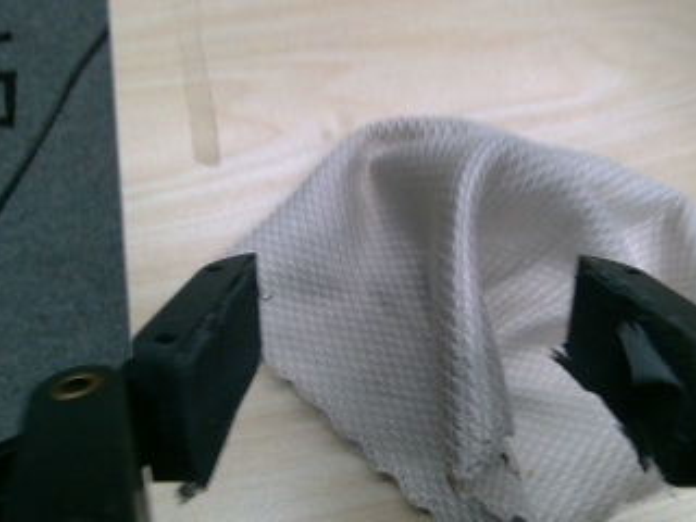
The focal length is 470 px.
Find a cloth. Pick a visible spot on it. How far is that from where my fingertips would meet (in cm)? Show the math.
Where the fingertips would meet: at (413, 292), depth ~ 11.4 cm
Cloth: at (468, 322), depth ~ 9.9 cm
Ahead = object depth - fingertip depth = 9.9 - 11.4 = -1.5 cm
Right of the fingertips ~ 1.0 cm
Down from the fingertips ~ 0.5 cm
Straight-line distance = sqrt(ahead**2 + right**2 + down**2) = sqrt((-1.5)**2 + 1.0**2 + 0.5**2) = 1.9 cm
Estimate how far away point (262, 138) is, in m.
0.17
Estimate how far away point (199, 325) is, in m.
0.07
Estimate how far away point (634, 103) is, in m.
0.18
